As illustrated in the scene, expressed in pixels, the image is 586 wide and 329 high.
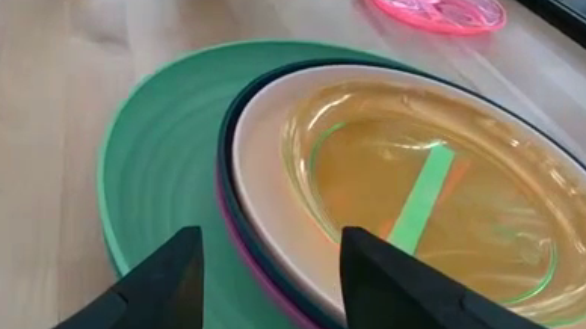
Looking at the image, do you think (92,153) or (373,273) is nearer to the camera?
(373,273)

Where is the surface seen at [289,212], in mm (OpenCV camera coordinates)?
(-2, 19, 194)

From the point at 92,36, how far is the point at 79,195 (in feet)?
0.571

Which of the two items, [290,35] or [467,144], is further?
[290,35]

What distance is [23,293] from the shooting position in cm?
19.6

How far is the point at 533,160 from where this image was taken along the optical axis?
0.894ft

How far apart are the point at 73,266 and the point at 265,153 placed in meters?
0.102

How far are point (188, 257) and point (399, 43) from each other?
0.426 metres

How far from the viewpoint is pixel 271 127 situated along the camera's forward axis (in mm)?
227

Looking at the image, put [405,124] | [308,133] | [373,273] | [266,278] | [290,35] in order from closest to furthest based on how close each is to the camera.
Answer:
[373,273] → [266,278] → [308,133] → [405,124] → [290,35]

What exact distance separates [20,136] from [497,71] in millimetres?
400

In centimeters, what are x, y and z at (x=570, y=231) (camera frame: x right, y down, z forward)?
(12.4, 3.1, 24.0)

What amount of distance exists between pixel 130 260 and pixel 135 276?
112 millimetres

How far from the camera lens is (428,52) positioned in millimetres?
471

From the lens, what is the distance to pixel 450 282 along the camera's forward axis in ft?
0.270

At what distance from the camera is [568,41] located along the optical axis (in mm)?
566

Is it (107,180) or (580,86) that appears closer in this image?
(107,180)

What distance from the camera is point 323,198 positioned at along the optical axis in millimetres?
231

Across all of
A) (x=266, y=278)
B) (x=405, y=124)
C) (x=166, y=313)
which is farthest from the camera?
(x=405, y=124)

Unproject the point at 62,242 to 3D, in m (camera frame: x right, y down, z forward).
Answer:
(-0.110, 0.037, 0.221)

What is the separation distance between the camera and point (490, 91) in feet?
1.438

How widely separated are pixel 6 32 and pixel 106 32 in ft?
0.242

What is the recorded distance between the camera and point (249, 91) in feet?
0.786
